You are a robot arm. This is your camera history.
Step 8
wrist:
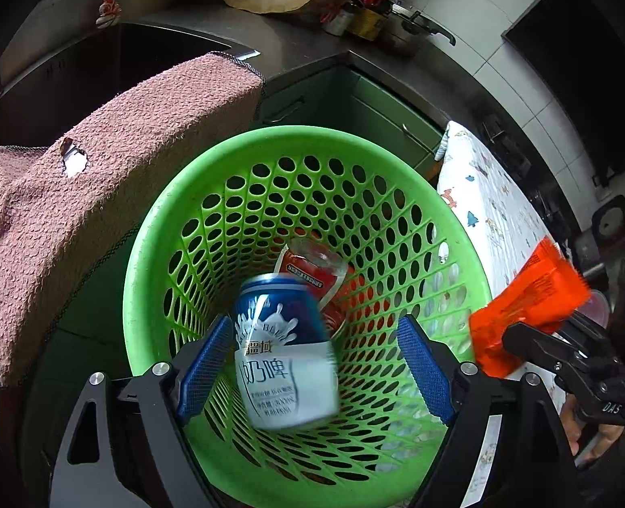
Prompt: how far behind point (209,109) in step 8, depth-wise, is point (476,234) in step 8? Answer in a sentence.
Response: Point (476,234) in step 8 sits 3.3 inches further back.

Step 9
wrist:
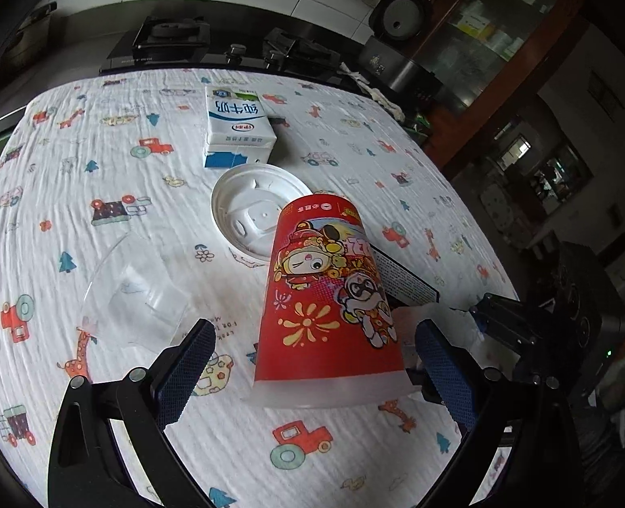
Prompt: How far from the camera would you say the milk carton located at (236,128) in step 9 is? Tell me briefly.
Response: Roughly 7.7 inches.

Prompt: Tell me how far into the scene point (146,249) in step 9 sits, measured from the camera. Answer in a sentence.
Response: The depth is 6.0 inches.

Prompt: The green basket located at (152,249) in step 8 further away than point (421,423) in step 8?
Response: No

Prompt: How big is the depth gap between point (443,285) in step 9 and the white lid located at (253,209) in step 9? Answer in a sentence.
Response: My estimate is 2.9 inches.

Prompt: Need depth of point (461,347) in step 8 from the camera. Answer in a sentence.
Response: Its depth is about 7.0 inches.

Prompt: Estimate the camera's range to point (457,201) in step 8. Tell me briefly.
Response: Looks like 12.9 inches.

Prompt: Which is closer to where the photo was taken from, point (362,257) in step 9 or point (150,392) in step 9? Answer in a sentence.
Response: It looks like point (150,392) in step 9 is nearer.

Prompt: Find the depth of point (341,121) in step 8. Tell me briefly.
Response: About 23.6 inches.

